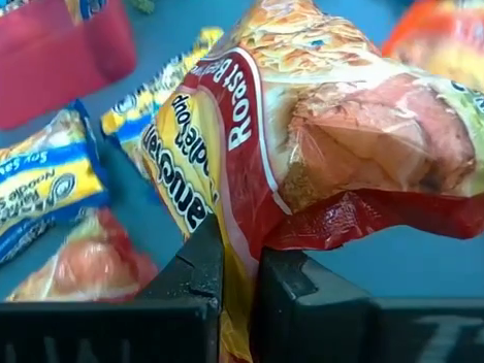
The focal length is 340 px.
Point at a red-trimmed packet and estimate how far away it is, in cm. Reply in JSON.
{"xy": [313, 141], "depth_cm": 7.9}
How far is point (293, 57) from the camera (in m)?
0.098
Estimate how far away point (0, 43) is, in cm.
39.4
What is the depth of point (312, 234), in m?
0.084
